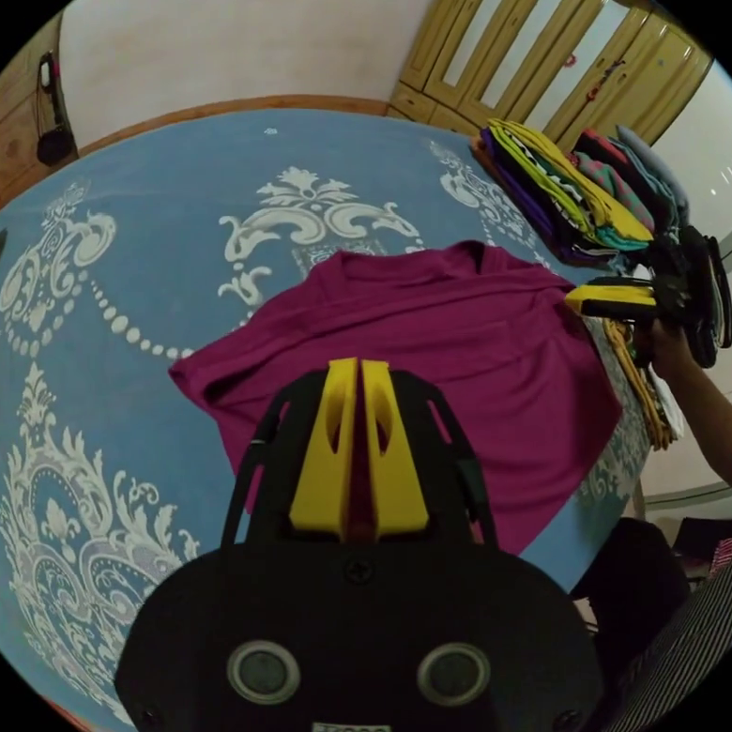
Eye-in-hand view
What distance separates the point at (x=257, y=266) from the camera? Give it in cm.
Close to 33.5 centimetres.
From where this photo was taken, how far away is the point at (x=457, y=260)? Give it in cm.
Depth: 43.3 centimetres.
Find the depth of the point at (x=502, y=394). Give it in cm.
The camera is 35.5 centimetres from the point at (x=502, y=394).
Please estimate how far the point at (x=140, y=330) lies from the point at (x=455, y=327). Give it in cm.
I'd say 43.5 centimetres.
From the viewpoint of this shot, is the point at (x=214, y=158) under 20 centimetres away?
no
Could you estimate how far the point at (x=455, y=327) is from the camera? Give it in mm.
The camera is 375 millimetres from the point at (x=455, y=327).
